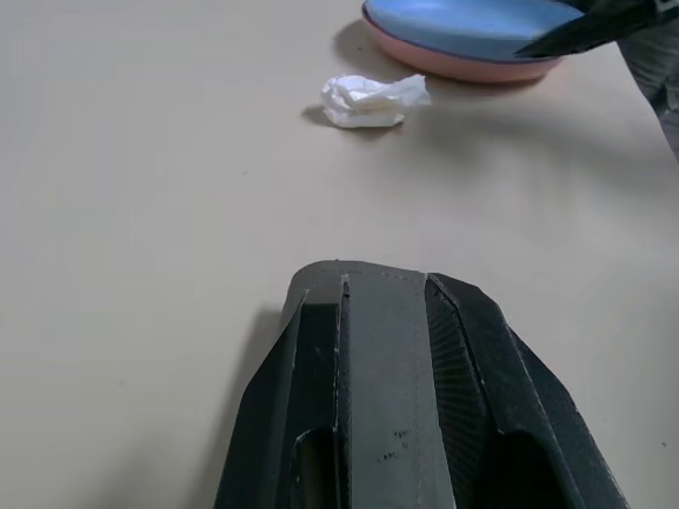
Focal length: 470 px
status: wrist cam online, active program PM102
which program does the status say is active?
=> The active program is PM102.
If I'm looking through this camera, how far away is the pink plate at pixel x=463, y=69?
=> around 35.3 centimetres
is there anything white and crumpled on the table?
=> Yes, there's a crumpled white wad, like tissue or paper, on the table.
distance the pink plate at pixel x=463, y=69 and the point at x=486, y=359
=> around 33.5 centimetres
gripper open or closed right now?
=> Looks closed
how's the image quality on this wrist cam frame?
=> It's usable but a bit soft and grainy, with dull, muted lighting.
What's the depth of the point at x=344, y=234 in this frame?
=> around 22.9 centimetres
